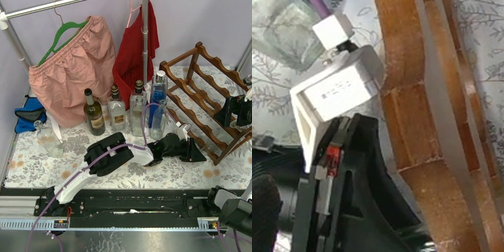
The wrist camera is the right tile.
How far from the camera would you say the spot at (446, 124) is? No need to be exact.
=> 18 centimetres
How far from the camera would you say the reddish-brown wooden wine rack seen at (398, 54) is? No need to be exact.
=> 19 centimetres
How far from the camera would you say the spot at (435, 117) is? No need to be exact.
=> 17 centimetres
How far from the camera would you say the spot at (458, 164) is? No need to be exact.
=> 18 centimetres
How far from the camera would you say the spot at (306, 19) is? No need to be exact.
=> 45 centimetres
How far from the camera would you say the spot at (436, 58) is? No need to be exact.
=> 20 centimetres
